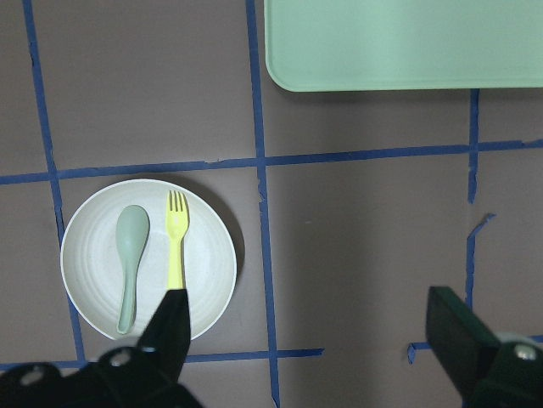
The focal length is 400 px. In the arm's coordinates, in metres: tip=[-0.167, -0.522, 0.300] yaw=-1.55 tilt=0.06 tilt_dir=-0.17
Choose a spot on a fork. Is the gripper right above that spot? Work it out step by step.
Fork: pixel (176, 203)
Where the gripper would land: (291, 198)
Gap right in the image ≈ -0.131 m
Gap up in the image ≈ -0.002 m
Image right, in the arm's axes = (cos(yaw), sin(yaw)) = (cos(-1.55), sin(-1.55)) = (0.021, -1.000)
Image up, in the arm's axes = (-sin(yaw), cos(yaw)) = (1.000, 0.021)
Move = gap right × image right + gap up × image up = -0.131 × (0.021, -1.000) + (-0.002) × (1.000, 0.021) = (-0.005, 0.131) m
Target = tip + move = (-0.167, -0.522) + (-0.005, 0.131) = (-0.172, -0.391) m
Length of the move = √((-0.005)² + 0.131²) = 0.131 m
Lined up (within 0.02 m)? 0.131 ≥ 0.02, so no
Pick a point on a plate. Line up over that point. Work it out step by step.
Plate: pixel (91, 268)
Where the gripper would land: (291, 198)
Gap right in the image ≈ -0.237 m
Gap up in the image ≈ -0.078 m
Image right, in the arm's axes = (cos(yaw), sin(yaw)) = (cos(-1.55), sin(-1.55)) = (0.021, -1.000)
Image up, in the arm's axes = (-sin(yaw), cos(yaw)) = (1.000, 0.021)
Move = gap right × image right + gap up × image up = -0.237 × (0.021, -1.000) + (-0.078) × (1.000, 0.021) = (-0.083, 0.235) m
Target = tip + move = (-0.167, -0.522) + (-0.083, 0.235) = (-0.250, -0.287) m
Length of the move = √((-0.083)² + 0.235²) = 0.249 m
Lined up before moving (within 0.02 m)? 0.249 ≥ 0.02, so no
